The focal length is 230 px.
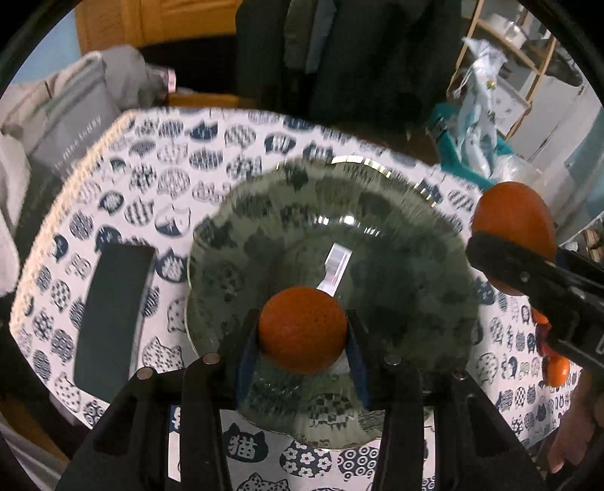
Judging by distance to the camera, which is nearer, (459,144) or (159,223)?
(159,223)

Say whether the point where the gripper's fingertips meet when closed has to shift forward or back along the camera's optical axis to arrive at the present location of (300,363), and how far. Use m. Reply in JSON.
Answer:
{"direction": "back", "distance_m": 0.037}

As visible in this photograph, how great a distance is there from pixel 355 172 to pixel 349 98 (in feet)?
0.901

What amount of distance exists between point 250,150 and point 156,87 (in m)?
0.512

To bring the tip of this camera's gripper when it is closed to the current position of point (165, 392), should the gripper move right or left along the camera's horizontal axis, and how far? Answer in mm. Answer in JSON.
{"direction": "left", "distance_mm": 47}

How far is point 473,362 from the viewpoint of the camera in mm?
171

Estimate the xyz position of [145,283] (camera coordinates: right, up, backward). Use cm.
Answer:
(-14.2, -2.7, -17.9)

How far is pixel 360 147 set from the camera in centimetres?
26.9

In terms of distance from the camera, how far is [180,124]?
254 mm

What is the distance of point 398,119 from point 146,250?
607 millimetres

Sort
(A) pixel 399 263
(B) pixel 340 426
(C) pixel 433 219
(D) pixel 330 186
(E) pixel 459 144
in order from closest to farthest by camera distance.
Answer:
(B) pixel 340 426, (C) pixel 433 219, (A) pixel 399 263, (D) pixel 330 186, (E) pixel 459 144

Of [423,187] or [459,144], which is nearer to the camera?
[423,187]

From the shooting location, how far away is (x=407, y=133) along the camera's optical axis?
534mm

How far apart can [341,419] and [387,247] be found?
176 mm

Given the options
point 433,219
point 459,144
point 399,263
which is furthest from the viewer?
point 459,144

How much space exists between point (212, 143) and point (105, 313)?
23.0 cm

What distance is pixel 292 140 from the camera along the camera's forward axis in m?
0.261

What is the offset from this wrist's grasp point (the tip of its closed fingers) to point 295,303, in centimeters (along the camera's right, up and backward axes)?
(-0.2, 1.3, 3.0)

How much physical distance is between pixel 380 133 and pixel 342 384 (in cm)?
67.1

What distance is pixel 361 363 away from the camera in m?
0.076

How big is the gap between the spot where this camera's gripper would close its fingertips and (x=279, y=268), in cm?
9.1

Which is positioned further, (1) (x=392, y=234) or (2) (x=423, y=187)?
(2) (x=423, y=187)

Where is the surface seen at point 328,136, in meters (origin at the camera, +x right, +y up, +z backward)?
(0.037, 0.151, -0.269)

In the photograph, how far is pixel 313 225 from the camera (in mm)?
238

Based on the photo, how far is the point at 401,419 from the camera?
4.7cm

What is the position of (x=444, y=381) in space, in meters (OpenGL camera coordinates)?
(0.053, -0.046, -0.063)

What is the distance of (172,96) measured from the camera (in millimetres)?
538
